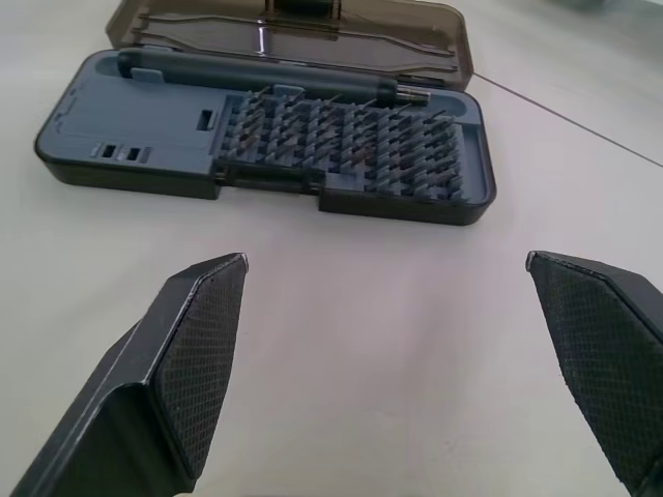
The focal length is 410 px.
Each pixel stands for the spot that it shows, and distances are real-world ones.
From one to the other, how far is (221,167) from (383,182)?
74mm

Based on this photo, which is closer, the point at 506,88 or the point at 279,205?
the point at 279,205

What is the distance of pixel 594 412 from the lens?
76mm

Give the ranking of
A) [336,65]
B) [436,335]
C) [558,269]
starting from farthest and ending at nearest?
[336,65] > [436,335] > [558,269]

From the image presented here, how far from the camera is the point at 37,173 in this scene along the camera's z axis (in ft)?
0.616

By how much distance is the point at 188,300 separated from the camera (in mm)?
69

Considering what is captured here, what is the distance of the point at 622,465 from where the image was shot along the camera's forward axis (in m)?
0.068

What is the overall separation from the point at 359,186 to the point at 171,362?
13.8cm

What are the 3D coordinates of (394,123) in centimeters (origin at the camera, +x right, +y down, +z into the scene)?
(3.4, -6.3, 20.7)

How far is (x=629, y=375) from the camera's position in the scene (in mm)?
66

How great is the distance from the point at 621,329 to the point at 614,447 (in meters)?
0.021

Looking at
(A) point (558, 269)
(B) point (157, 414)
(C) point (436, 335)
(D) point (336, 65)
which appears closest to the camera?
(B) point (157, 414)

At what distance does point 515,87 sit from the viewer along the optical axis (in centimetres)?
27.0

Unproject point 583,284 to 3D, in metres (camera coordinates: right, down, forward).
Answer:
(0.050, 0.007, 0.079)

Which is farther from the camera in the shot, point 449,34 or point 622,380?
point 449,34

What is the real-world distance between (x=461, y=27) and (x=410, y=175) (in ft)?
0.536

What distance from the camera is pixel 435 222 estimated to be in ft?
0.645

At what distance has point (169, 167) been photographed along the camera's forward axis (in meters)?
0.181

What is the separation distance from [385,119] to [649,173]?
0.164 metres

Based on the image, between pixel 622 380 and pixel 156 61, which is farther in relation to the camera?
pixel 156 61

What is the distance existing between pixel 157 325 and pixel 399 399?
10.4cm

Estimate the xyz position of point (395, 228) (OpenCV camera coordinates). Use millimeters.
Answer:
(32, -9, 195)

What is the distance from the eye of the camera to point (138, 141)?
188mm
